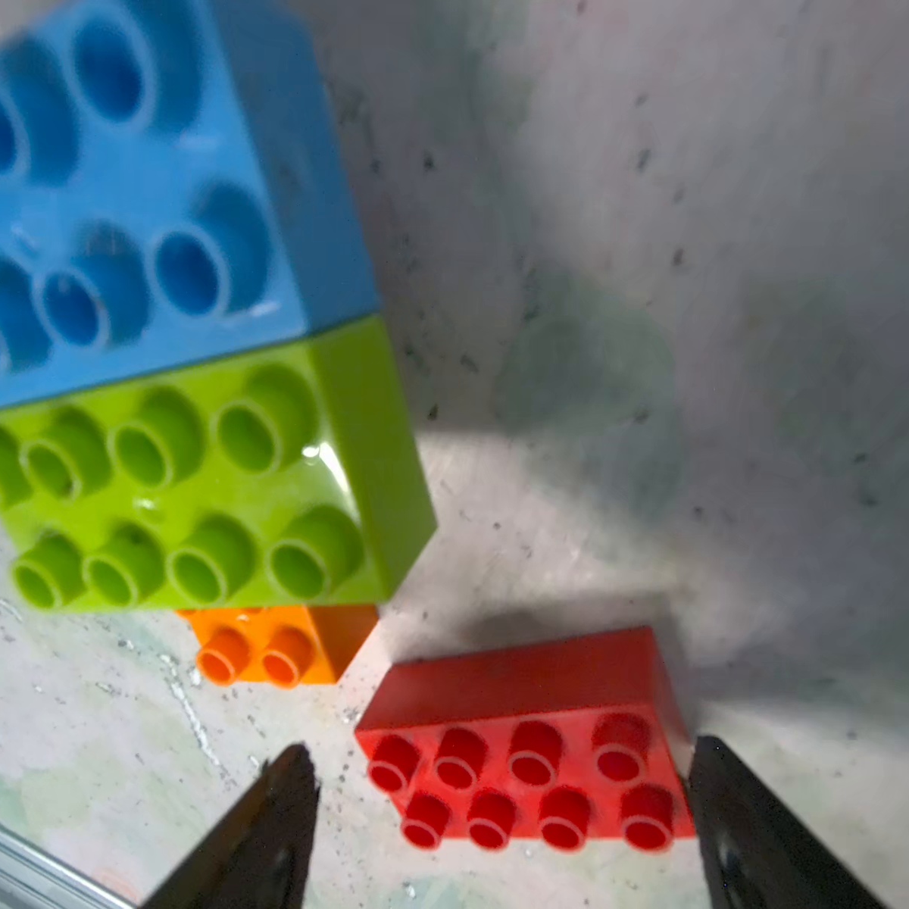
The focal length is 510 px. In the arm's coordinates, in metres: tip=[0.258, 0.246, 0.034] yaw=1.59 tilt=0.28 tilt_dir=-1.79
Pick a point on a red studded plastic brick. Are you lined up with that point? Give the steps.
Red studded plastic brick: at (526, 756)
Spot straight below the gripper: (493, 759)
Offset right in the image ≈ 0.006 m
Offset up in the image ≈ 0.004 m
Image right, in the arm's axes = (cos(yaw), sin(yaw)) = (cos(1.59), sin(1.59)) = (-0.019, 1.000)
Image up, in the arm's axes = (-sin(yaw), cos(yaw)) = (-1.000, -0.019)
Move = offset right · image right + offset up · image up = 0.006 · (-0.019, 1.000) + 0.004 · (-1.000, -0.019) = (-0.004, 0.006) m
Goal = tip + move = (0.258, 0.246) + (-0.004, 0.006) = (0.254, 0.252) m
Length of the move = √((-0.004)² + 0.006²) = 0.007 m
Lined up (within 0.02 m)? 0.007 < 0.02, so yes
